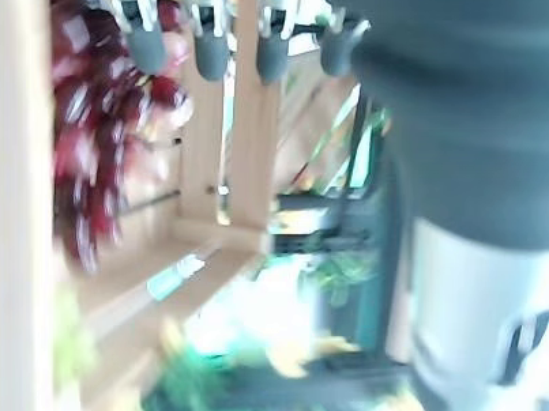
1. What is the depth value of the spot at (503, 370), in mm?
Approximately 93 mm.
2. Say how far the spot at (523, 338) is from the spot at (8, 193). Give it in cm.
Approximately 14.3 cm.
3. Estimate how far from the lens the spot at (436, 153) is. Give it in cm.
Approximately 7.3 cm.
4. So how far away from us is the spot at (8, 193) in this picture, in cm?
Approximately 13.1 cm.
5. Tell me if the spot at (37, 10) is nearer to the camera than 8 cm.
No.
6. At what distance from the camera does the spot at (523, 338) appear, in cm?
Approximately 8.8 cm.
